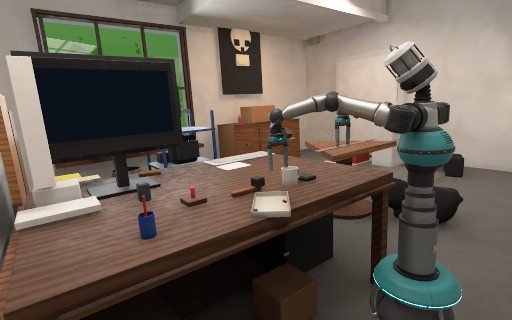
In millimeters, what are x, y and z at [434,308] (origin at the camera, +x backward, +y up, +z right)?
(-1175, -623, 749)

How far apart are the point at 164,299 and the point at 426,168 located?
5.601ft

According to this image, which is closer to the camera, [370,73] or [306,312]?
[306,312]

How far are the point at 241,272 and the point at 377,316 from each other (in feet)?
3.147

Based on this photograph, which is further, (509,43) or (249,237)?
(509,43)

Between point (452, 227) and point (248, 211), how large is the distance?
2331 mm

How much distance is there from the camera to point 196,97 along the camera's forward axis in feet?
17.702

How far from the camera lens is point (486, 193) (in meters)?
3.390

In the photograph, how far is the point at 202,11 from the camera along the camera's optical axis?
446.1cm

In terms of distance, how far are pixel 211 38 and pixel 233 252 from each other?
17.170 feet

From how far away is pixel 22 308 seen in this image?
2.229ft

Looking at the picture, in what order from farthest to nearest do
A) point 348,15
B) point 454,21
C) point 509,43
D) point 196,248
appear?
point 348,15 > point 454,21 > point 509,43 > point 196,248

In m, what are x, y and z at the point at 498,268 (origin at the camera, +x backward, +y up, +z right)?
(-1.945, -0.754, 1.685)

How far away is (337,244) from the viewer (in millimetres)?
2395

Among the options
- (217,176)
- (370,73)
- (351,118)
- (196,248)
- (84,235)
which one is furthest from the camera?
(351,118)

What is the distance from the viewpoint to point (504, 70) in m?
4.100

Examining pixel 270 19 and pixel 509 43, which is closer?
pixel 509 43

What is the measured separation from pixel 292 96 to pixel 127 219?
6160 millimetres

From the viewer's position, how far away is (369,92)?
564.3 centimetres

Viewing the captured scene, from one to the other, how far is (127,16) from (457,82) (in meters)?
5.475

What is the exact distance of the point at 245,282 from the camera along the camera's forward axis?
193.4 cm

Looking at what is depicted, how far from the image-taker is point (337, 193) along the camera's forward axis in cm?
139.1

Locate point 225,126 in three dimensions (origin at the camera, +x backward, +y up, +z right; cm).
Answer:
(-533.8, 63.9, -58.2)
